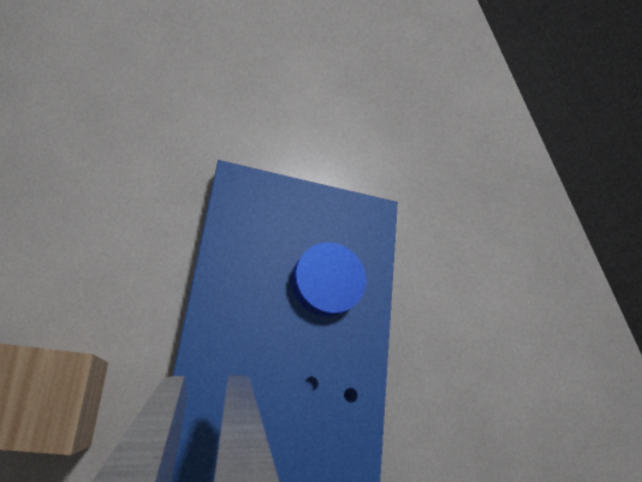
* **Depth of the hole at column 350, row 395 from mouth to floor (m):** 0.010
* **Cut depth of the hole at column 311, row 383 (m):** 0.004
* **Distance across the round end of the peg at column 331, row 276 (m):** 0.028
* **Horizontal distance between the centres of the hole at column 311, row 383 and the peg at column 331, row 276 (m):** 0.040
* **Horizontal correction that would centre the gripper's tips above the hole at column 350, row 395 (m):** 0.054
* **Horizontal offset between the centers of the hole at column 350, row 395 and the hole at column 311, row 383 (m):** 0.016
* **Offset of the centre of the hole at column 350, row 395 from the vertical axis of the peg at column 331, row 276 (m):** 0.044
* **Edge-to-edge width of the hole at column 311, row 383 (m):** 0.005
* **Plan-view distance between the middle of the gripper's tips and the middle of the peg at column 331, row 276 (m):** 0.061
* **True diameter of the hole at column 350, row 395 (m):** 0.006
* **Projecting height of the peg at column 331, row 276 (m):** 0.008
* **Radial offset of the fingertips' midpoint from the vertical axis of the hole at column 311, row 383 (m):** 0.039
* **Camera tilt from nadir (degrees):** 27
